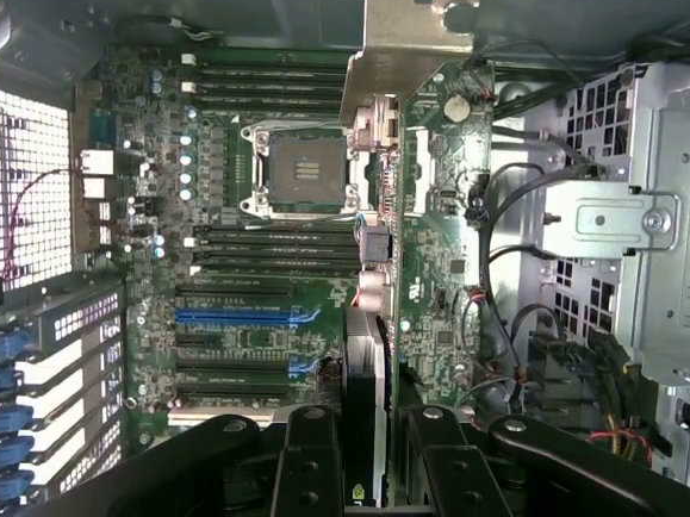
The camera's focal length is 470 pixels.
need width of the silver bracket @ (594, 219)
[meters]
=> Approximately 0.048 m
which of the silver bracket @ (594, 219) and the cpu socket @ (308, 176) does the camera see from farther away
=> The cpu socket
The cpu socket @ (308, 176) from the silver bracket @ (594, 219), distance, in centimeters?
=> Approximately 20.0 cm
